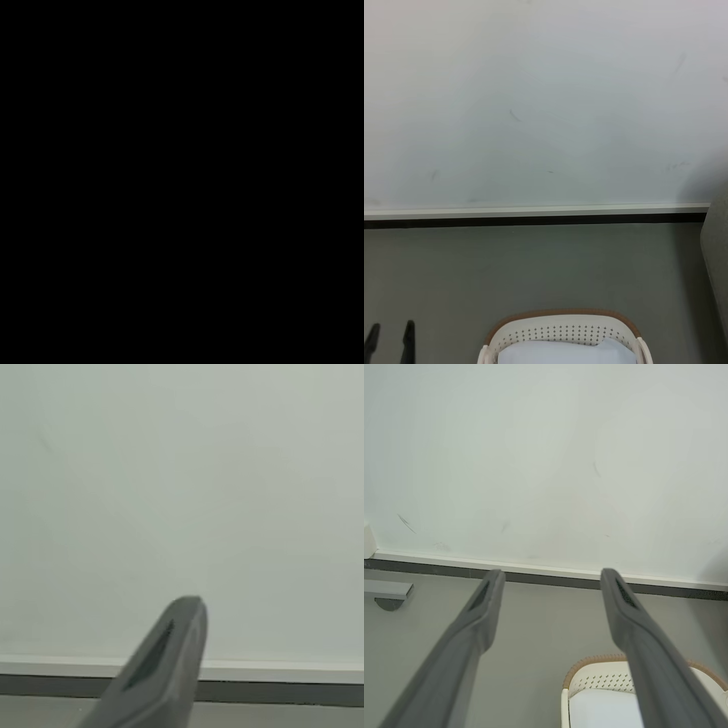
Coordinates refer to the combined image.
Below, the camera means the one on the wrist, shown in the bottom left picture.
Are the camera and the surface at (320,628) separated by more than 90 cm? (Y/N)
N

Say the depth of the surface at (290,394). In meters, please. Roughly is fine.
Roughly 0.58 m

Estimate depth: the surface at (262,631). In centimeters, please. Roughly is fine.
Roughly 72 cm

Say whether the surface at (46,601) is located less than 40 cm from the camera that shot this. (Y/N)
N

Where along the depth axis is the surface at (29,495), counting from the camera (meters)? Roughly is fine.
Roughly 0.72 m

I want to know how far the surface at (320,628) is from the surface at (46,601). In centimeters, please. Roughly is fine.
Roughly 36 cm

